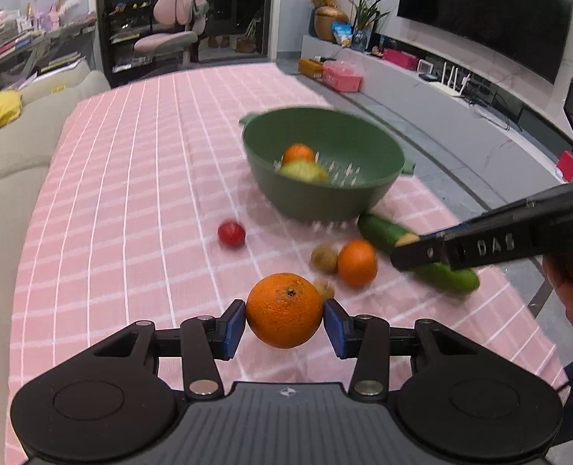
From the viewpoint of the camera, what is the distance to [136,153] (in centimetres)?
41.8

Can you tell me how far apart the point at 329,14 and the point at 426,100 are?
4.087ft

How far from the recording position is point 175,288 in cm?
25.5

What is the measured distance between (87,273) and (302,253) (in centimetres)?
24.3

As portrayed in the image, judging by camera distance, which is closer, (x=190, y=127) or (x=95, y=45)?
(x=190, y=127)

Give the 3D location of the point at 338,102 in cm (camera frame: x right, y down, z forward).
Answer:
(34.3, -86.5, 170.0)

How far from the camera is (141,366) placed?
0.062 metres

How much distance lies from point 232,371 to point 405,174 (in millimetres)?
262

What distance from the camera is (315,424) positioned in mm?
47

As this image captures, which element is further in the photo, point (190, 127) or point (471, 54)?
point (471, 54)

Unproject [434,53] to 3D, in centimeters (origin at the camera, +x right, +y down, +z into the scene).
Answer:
(100.2, -122.7, 142.5)

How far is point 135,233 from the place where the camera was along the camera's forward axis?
0.976 feet

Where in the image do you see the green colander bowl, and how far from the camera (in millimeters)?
(331, 199), 269 millimeters

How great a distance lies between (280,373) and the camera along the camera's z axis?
20.8 centimetres

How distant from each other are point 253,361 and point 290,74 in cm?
240.2

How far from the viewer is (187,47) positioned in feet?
5.778

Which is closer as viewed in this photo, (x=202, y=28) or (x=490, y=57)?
(x=490, y=57)

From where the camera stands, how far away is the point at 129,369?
60mm
